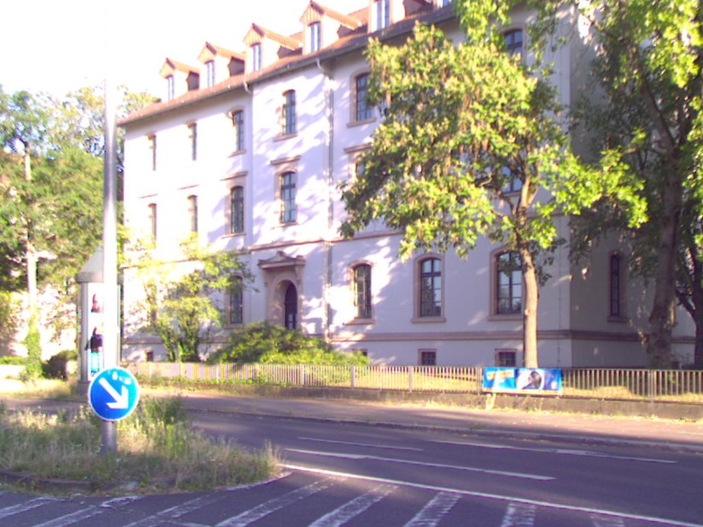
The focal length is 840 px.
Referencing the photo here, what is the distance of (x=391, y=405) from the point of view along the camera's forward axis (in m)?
24.9

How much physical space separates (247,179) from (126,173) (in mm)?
10246

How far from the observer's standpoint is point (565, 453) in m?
14.1

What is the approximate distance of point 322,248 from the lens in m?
35.2

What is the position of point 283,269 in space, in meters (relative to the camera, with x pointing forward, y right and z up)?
(36.14, -2.93, -0.28)

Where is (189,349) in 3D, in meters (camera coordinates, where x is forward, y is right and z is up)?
(34.52, -6.66, -3.46)

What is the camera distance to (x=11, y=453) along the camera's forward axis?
9775 millimetres

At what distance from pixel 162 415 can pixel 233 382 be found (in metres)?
19.7

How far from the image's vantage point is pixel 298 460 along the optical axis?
1162 centimetres

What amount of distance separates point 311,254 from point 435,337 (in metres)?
7.07

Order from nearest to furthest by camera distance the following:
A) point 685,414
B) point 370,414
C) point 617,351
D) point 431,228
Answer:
point 685,414 → point 431,228 → point 370,414 → point 617,351

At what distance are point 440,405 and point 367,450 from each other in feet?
33.5

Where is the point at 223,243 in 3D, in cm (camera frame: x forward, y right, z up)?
(4024, -606, 89)

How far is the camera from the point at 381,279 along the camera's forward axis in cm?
3332

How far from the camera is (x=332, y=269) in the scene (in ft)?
116

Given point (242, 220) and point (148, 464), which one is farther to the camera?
point (242, 220)

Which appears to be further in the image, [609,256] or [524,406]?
[609,256]

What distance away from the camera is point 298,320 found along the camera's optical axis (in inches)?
1402

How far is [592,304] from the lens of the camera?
28861 mm

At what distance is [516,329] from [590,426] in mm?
10990

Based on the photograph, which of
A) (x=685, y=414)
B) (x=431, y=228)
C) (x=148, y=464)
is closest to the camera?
(x=148, y=464)

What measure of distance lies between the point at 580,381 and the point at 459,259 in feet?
17.7

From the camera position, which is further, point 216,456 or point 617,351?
point 617,351
